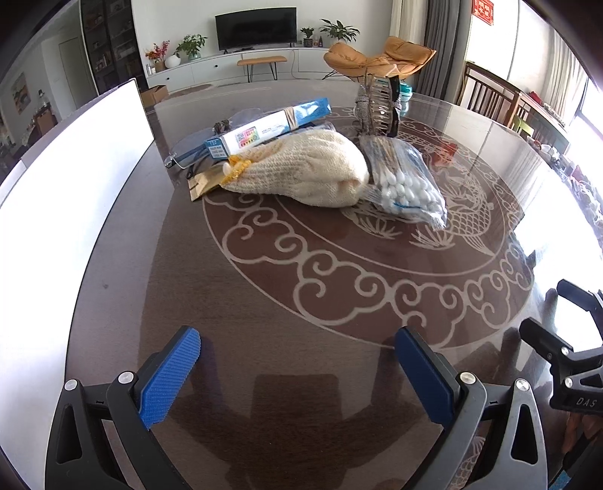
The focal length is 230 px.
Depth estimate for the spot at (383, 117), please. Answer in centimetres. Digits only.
21.3
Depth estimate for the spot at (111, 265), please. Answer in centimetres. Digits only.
14.0
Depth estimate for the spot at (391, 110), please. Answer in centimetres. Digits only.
21.1
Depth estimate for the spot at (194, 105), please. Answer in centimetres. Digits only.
32.1
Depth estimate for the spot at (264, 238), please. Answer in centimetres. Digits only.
15.1
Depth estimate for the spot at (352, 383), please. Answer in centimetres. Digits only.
10.3
